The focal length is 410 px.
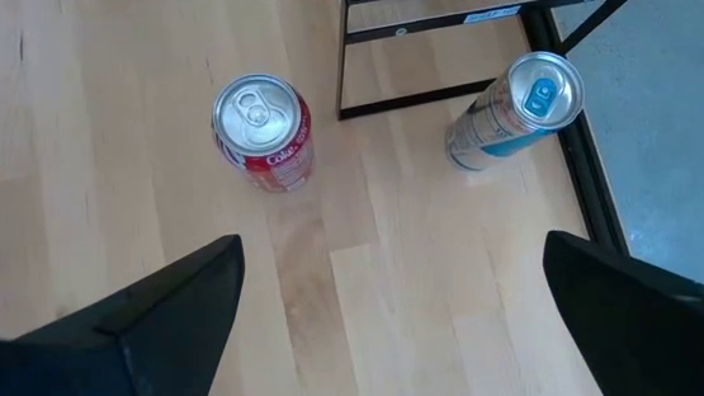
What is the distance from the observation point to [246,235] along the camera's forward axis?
0.367 m

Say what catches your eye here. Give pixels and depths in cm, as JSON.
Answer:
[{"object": "silver can", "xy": [515, 112], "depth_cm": 25.9}, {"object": "Coke can", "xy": [261, 132], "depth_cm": 25.7}]

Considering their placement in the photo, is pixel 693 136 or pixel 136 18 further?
pixel 693 136

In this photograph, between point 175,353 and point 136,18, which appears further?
point 136,18

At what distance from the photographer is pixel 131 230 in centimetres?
36.2

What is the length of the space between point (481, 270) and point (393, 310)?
8.7 centimetres

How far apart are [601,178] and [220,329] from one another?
1.277ft

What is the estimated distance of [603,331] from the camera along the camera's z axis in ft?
0.281

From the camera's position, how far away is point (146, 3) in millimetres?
395

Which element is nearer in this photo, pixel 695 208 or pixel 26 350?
pixel 26 350

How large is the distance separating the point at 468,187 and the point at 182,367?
342 millimetres

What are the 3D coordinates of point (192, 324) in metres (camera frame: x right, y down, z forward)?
(-0.030, 0.024, 0.079)

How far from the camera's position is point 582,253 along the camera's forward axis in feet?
0.306

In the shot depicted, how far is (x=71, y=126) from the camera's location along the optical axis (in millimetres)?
372

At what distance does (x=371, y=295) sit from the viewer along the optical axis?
0.366 metres

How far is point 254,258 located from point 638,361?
320 mm

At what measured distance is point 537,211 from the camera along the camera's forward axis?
0.386m

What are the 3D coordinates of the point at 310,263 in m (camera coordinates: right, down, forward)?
(-0.037, 0.057, 0.367)
